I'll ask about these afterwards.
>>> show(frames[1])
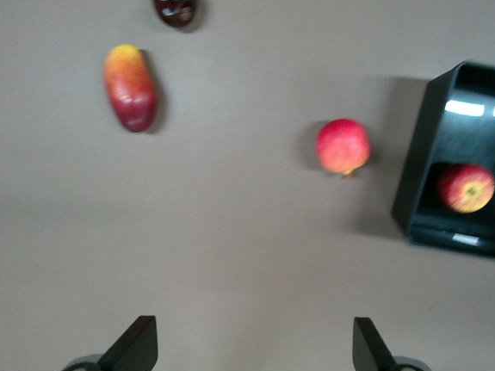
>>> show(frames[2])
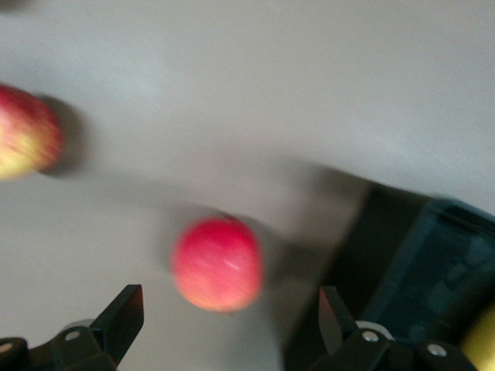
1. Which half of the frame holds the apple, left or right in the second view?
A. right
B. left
B
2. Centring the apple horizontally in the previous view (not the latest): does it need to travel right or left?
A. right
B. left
B
